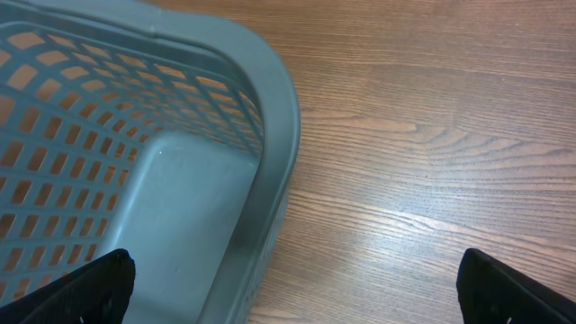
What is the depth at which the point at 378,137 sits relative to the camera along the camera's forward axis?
41.1 centimetres

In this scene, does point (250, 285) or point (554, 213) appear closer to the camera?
point (250, 285)

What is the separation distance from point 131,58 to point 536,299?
10.33 inches

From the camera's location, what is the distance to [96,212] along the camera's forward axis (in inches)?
15.52

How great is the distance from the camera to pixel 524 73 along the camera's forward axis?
0.393 m

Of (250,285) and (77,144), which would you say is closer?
(250,285)

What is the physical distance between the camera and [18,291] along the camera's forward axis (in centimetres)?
31.5

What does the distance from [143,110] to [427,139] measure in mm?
375

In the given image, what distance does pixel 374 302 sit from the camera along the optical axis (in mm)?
371

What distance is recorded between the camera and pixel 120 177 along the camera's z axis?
16.37 inches

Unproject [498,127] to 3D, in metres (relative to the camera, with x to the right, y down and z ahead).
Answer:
(0.279, -0.047, 0.385)

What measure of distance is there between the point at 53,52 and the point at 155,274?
30.1 centimetres

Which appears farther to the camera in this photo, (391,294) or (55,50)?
(391,294)

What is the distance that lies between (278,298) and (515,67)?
1.476 ft

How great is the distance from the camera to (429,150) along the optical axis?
395mm

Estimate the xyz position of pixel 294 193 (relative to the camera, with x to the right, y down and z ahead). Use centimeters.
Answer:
(0.8, 4.4, 41.5)

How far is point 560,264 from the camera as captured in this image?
34.4 cm

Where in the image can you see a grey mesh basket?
(181,180)
